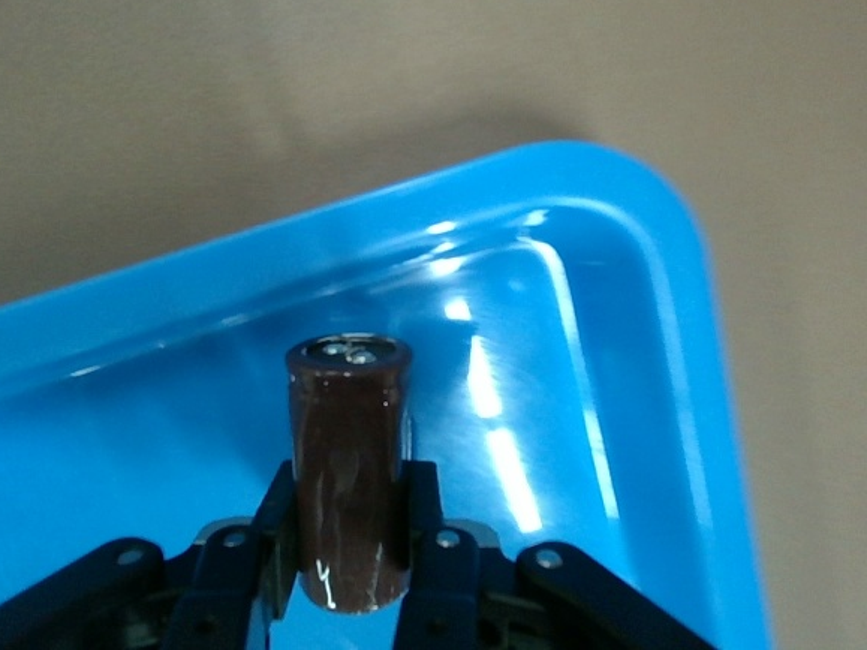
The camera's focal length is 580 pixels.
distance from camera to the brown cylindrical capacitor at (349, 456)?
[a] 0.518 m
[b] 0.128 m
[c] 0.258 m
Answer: b
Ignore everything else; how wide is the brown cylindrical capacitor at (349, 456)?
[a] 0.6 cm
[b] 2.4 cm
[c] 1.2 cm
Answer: b
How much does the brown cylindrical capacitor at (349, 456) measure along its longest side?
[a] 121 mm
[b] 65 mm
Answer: b
